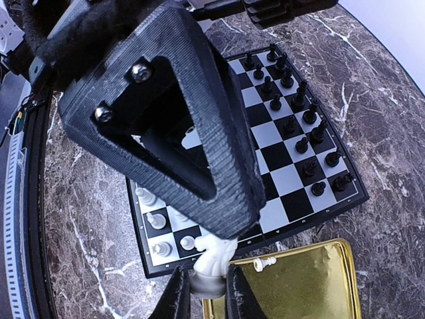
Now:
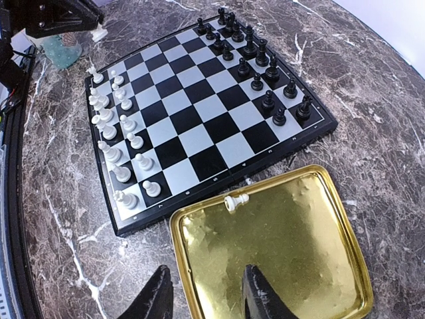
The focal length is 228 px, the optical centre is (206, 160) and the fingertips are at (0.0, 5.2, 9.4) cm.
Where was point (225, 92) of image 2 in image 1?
[269, 149]
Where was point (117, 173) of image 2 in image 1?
[152, 222]
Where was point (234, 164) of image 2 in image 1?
[268, 230]
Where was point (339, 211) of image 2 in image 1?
[351, 281]
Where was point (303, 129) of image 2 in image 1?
[337, 201]
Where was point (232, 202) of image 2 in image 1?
[261, 263]
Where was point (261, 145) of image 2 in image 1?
[297, 213]
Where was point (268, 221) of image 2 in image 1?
[288, 282]
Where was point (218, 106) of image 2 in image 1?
[261, 165]
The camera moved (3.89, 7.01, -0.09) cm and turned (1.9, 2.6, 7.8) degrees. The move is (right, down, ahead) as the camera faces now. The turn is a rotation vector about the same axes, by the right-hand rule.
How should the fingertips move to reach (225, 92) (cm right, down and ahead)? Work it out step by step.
In image 1: (269, 149)
Lens distortion: small
Corrected for the turn = (269, 149) rotated by (-1.9, -2.6, -7.8) degrees = (256, 149)
Shift in y = 149 - 92 = 57 px
Pixels from centre = 149 - 160 = -11 px
Depth = (focal length * move down - pixels from centre * move ahead) / shift = (228 * 7.01 - (-11) * (-0.09)) / 57 = (1598.28 - 0.99) / 57 = 1597.29 / 57 = 28.0 cm
Right of the camera ~ 2.4 cm
Down from the camera ~ -8.6 cm
Offset = (right, down, depth) - fingertips = (2.4, -8.6, 28.0) - (0.0, 5.2, 9.4) = (2.4, -13.8, 18.6) cm
Between the fingers? no
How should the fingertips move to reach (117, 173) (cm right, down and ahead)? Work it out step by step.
In image 1: (152, 222)
Lens distortion: small
Corrected for the turn = (152, 222) rotated by (-1.9, -2.6, -7.8) degrees = (150, 239)
Shift in y = 239 - 173 = 66 px
Pixels from centre = 239 - 160 = 79 px
Depth = (focal length * move down - pixels from centre * move ahead) / shift = (228 * 7.01 - 79 * (-0.09)) / 66 = (1598.28 - (-7.11)) / 66 = 1605.39 / 66 = 24.3 cm
Right of the camera ~ -10.1 cm
Down from the camera ~ 1.6 cm
Offset = (right, down, depth) - fingertips = (-10.1, 1.6, 24.3) - (0.0, 5.2, 9.4) = (-10.1, -3.6, 14.9) cm
Between the fingers? no
